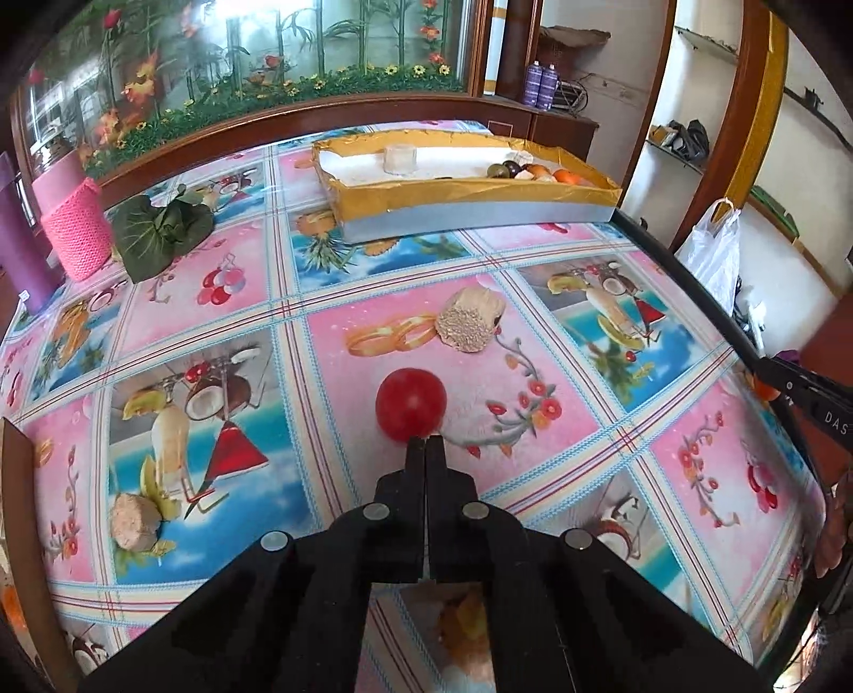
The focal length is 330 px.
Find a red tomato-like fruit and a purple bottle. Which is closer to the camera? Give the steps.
Red tomato-like fruit: at (410, 398), depth ≈ 13.1 cm
Purple bottle: at (540, 99), depth ≈ 98.6 cm
Compare the depths: 13.1 < 98.6
Closer: red tomato-like fruit
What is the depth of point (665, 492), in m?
0.13
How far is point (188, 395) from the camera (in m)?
0.15
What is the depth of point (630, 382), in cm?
17.3
